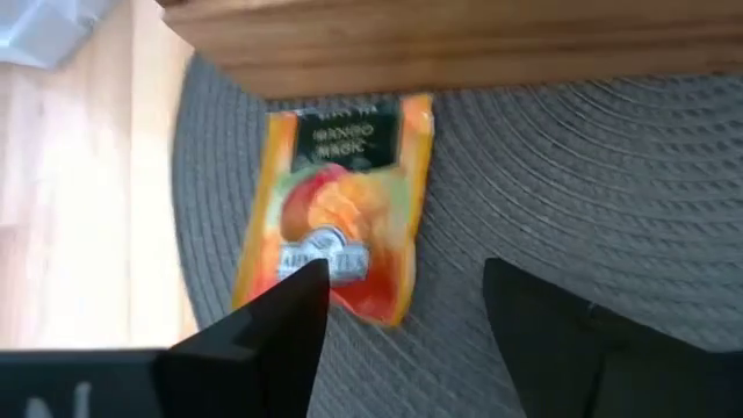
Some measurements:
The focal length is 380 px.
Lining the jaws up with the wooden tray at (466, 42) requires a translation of 1.5 centimeters right and 6.4 centimeters up.
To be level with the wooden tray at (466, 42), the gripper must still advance 1.8 centimeters.
